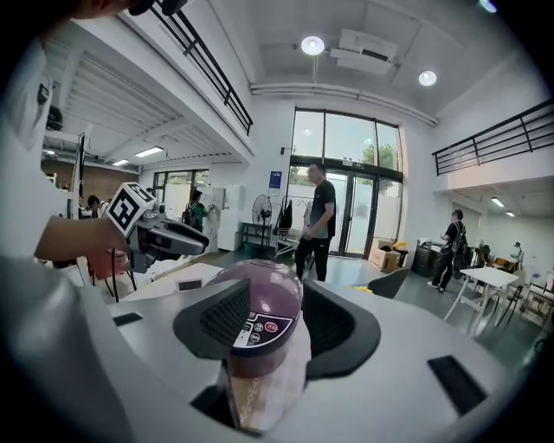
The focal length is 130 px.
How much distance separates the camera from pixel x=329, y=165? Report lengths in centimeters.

337.8 cm

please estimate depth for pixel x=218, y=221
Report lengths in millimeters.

3317 mm

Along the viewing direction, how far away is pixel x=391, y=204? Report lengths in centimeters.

319.0 cm

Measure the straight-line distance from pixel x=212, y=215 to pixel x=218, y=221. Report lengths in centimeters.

24.7 cm

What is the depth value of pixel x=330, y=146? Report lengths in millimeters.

3387 mm

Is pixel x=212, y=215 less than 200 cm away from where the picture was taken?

no

